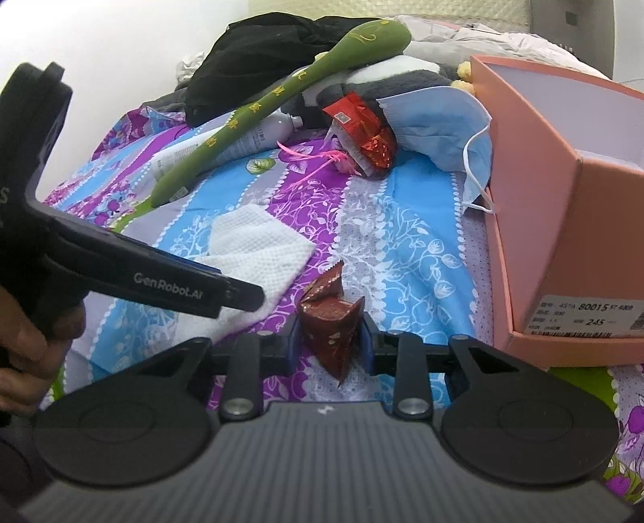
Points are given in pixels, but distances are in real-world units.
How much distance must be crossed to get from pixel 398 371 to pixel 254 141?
15.25 inches

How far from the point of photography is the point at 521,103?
117 mm

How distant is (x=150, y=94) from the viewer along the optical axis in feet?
4.643

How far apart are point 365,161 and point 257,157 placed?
0.163m

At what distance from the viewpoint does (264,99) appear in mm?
358

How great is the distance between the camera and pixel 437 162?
12.04 inches

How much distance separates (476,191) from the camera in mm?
225

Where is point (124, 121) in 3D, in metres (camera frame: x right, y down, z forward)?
(-0.643, -0.404, 0.727)

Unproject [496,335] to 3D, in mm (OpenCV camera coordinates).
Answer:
(92, 47, 139)

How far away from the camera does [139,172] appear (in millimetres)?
461

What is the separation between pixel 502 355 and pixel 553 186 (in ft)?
0.207

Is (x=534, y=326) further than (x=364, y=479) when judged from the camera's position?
Yes

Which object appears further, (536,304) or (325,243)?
(325,243)

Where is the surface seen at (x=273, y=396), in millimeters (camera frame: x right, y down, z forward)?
(-29, 80, 148)

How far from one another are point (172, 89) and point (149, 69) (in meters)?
0.244

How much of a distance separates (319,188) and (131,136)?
0.807m

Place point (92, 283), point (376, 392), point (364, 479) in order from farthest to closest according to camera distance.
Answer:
point (376, 392) > point (92, 283) > point (364, 479)

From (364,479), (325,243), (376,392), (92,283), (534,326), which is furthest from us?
(325,243)

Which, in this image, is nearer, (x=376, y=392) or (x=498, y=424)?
(x=498, y=424)

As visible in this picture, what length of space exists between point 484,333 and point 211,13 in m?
2.390

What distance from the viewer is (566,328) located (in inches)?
4.10

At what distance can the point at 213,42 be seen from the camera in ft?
5.397

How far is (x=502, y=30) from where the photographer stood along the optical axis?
1.229 meters
